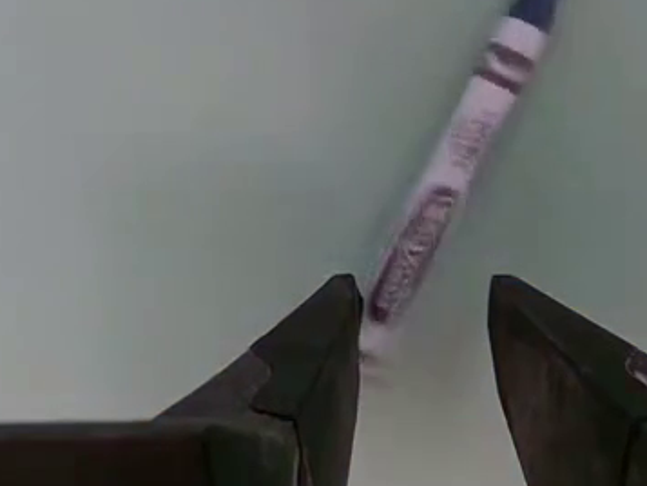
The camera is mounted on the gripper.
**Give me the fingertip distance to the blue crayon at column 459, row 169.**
Roughly 1.1 inches

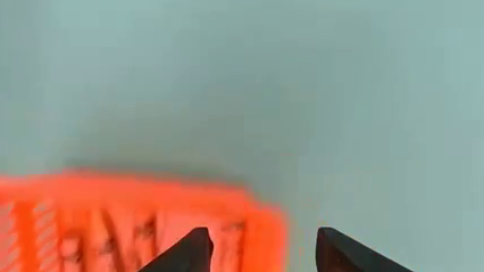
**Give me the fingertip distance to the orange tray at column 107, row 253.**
Roughly 3.6 inches

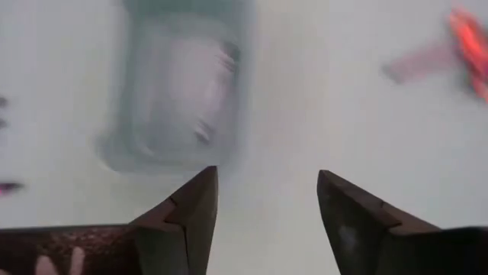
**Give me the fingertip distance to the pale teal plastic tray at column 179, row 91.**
Roughly 6.0 inches

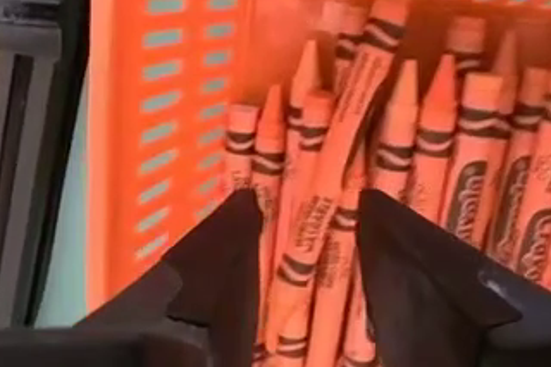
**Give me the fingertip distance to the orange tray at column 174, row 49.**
Roughly 1.9 inches

